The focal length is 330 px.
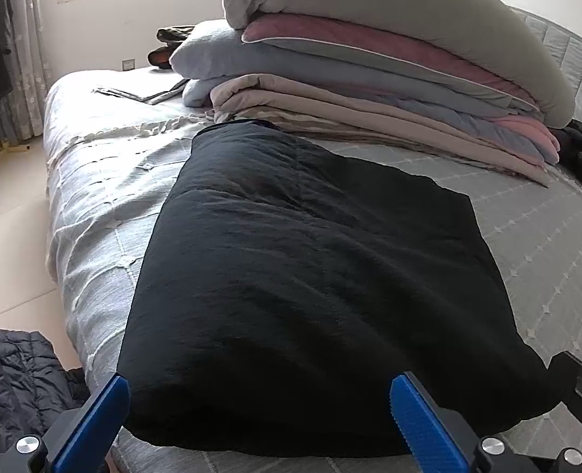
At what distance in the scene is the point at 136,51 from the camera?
1.905 m

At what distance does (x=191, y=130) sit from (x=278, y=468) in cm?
57.7

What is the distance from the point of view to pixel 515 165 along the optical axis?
66.7 centimetres

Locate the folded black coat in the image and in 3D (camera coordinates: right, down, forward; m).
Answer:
[303,287], at (0.007, 0.027, 0.178)

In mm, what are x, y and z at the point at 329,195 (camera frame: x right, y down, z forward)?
(34, -37, 296)

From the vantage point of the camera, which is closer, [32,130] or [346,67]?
[346,67]

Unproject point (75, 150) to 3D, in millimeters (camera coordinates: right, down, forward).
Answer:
(-384, -172, 503)

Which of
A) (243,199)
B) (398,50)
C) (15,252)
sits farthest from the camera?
(15,252)

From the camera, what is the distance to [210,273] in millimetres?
176

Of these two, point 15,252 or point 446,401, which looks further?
point 15,252

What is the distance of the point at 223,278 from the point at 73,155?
497 mm

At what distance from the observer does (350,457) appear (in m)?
0.187

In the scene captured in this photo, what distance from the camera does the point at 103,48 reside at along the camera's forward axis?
5.656 feet

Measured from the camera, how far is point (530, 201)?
2.049ft

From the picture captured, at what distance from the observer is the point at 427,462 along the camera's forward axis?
79 millimetres

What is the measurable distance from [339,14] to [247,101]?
9.35 inches

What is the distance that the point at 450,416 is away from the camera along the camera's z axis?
82mm

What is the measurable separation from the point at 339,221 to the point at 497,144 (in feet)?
2.034
